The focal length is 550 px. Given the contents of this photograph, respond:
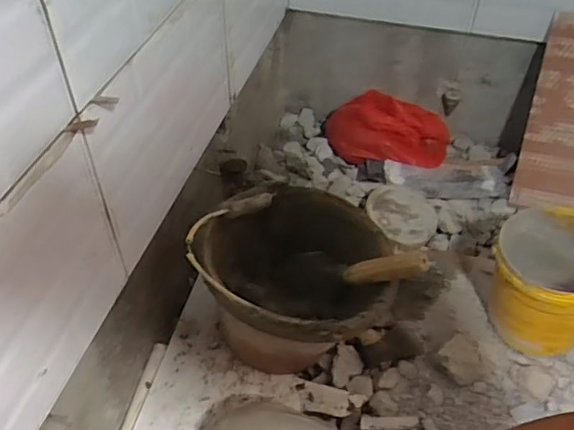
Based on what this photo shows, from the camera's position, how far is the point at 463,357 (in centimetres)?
97.0

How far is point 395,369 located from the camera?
0.946 meters

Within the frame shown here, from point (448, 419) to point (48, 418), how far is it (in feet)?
2.005

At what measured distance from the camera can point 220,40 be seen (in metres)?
0.899

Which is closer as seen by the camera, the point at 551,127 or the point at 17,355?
the point at 17,355

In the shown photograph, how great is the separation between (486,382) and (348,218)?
1.226 feet

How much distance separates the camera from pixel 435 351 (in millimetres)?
985

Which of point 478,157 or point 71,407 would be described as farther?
point 478,157

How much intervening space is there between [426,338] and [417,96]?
646 mm

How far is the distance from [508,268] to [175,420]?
56.1 cm

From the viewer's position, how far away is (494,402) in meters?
0.928

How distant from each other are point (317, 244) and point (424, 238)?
371 mm

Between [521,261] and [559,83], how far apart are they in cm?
39.4

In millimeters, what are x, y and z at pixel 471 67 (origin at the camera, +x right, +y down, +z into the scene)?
(421, -338, 1275)

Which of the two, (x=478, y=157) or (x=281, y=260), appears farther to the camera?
(x=478, y=157)

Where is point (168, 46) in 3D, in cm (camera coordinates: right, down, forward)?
(-16.4, -23.4, 76.4)

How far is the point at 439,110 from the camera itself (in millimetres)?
1386

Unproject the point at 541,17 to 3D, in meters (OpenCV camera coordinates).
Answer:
(0.521, -0.404, 1.142)

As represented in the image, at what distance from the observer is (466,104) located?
52.45 inches

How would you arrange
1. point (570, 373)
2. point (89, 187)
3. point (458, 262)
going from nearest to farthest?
point (89, 187), point (570, 373), point (458, 262)

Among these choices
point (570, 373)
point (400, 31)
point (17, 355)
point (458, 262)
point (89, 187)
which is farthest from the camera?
point (400, 31)

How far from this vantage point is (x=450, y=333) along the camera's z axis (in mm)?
1029

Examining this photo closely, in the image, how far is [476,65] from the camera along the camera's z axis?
1268 millimetres
